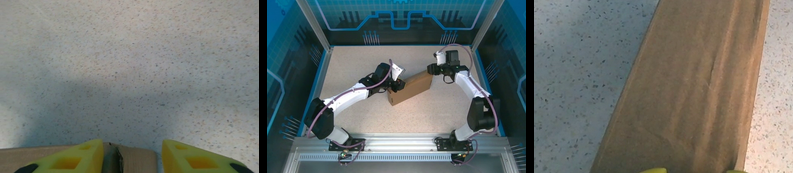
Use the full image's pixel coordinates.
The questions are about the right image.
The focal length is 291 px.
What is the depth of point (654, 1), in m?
0.342
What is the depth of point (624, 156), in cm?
10.6
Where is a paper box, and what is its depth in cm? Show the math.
Position in the image: (706, 65)
Edge pixels: (634, 62), (755, 92)
Size in pixels = sqrt((755 - 634)**2 + (92 - 62)**2) = 125 px
Real size ~ 5.3 cm
Distance = focal length * real size / size in pixels = 291 * 5.3 / 125 = 12.3 cm
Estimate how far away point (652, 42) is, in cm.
13.2
